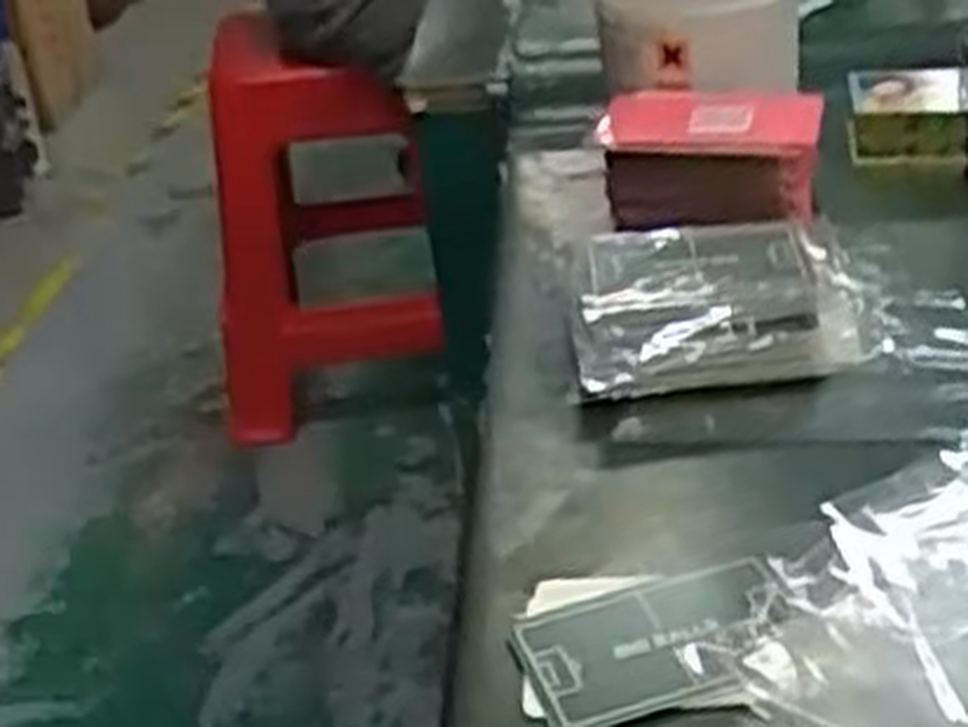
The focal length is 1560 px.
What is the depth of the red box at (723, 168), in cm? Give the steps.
Endpoints: (603, 159), (818, 159)
Physical size ≈ 9.7 cm
Size in pixels = 818 - 603 = 215 px
Distance from the camera = focal length * physical size / size in pixels = 1560 * 9.7 / 215 = 70.4 cm
